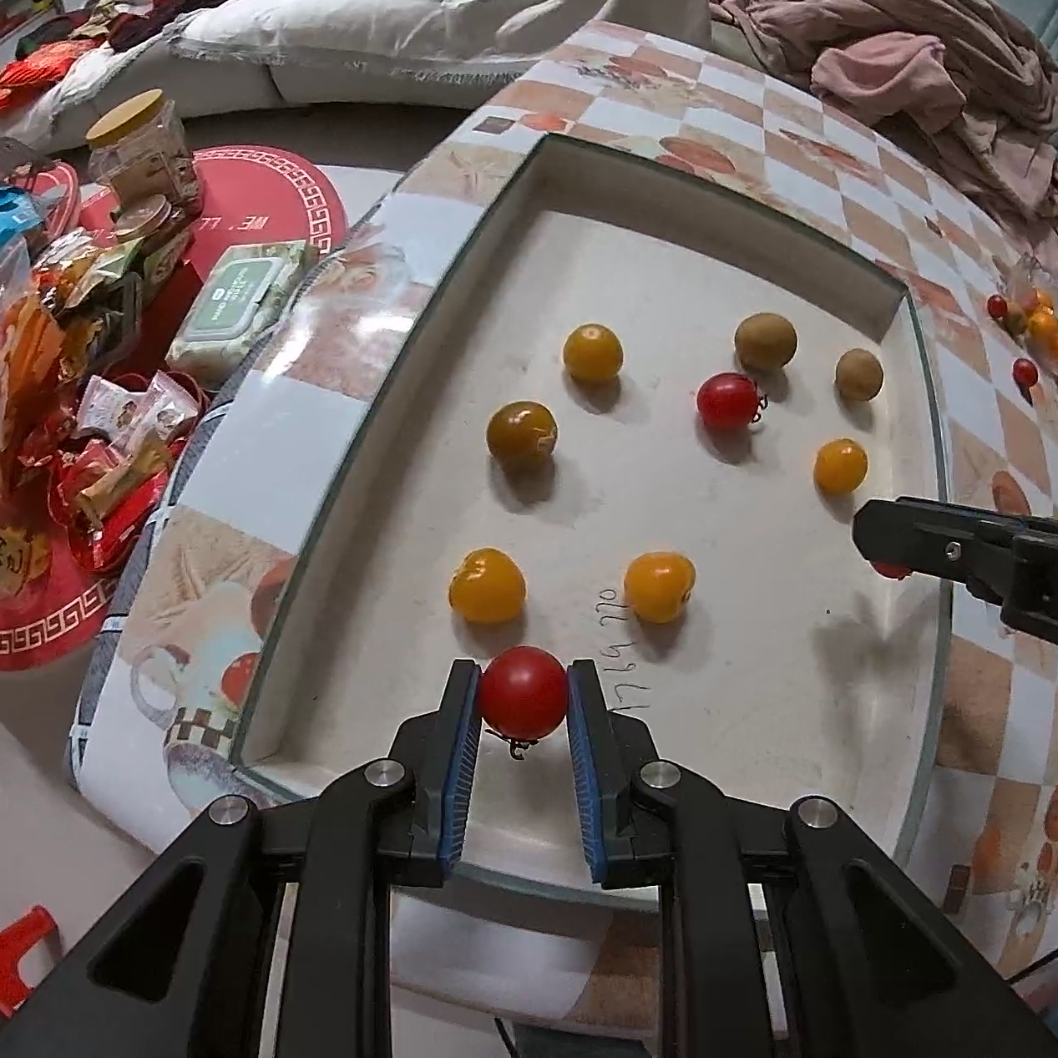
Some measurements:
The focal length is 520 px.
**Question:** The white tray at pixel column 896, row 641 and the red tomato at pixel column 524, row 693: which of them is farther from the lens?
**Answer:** white tray

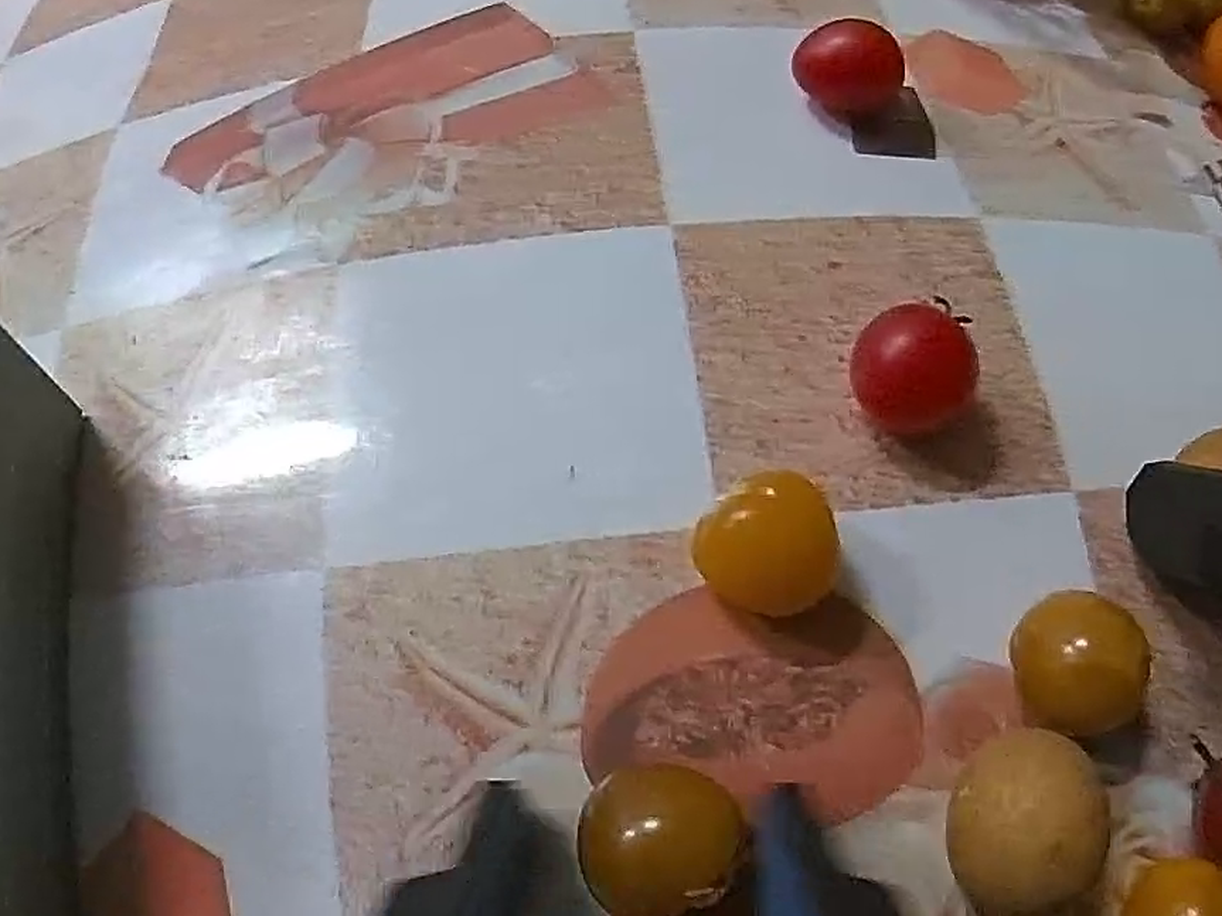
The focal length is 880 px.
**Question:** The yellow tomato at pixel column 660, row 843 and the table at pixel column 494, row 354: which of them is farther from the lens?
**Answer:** table

